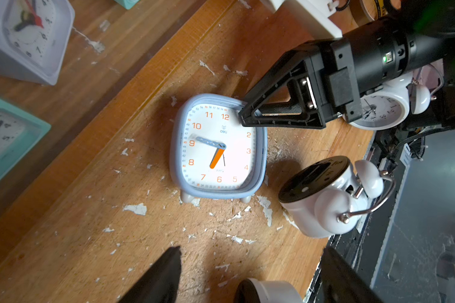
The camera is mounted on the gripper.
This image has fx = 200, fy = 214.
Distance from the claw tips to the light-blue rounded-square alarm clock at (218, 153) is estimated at 10.7 centimetres.
